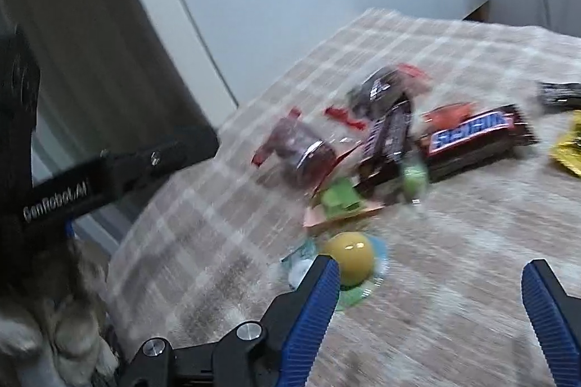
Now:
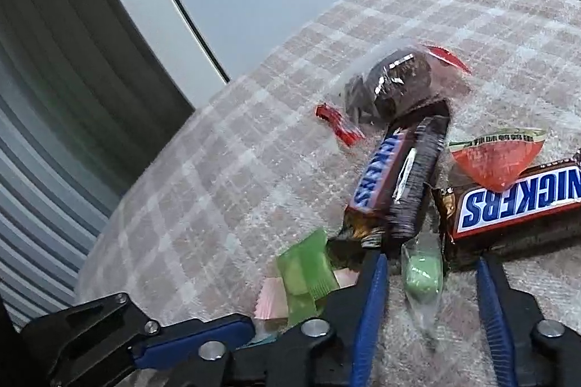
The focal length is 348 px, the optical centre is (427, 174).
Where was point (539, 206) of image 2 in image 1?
[476, 132]
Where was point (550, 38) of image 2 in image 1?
[481, 52]
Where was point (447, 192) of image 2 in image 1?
[423, 136]
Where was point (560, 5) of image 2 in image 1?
[488, 30]
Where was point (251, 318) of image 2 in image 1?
[297, 235]
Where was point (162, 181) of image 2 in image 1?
[194, 178]
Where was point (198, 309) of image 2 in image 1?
[248, 245]
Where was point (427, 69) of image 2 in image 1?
[400, 80]
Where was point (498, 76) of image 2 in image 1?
[447, 79]
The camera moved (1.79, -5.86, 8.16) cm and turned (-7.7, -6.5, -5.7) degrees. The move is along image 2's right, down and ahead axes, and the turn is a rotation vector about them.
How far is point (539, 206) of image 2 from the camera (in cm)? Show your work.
In image 1: (476, 132)
Lens distortion: small
Without the rotation = (476, 132) rotated by (7.7, 6.5, 5.7) degrees = (525, 89)
Parallax in y = 89 − 206 = -117 px
Pixels from centre = 89 − 174 = -85 px
Depth = (focal length × move down − pixels from centre × move ahead) / parallax = (348 × (-5.86) − (-85) × 8.16) / (-117) = (-2039.28 − (-693.6)) / (-117) = -1345.68 / (-117) = 11.5 cm
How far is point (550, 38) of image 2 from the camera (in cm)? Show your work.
In image 1: (481, 52)
Lens distortion: too large to triangulate
Depth by eye ≈ 19.8 cm
